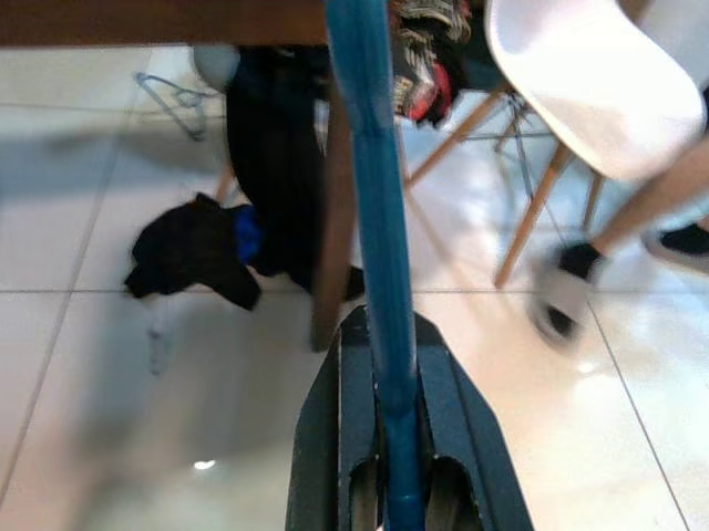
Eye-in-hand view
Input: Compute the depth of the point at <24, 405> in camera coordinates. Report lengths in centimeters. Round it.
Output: 80 cm from the camera.
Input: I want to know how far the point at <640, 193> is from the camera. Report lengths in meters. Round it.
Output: It's roughly 0.95 m from the lens.
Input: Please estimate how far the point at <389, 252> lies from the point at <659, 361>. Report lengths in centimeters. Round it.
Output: About 118 cm, straight-line.
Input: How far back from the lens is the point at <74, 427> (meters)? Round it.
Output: It's roughly 0.79 m from the lens.
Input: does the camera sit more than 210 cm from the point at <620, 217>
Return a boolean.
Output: false
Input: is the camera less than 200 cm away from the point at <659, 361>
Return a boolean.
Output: true
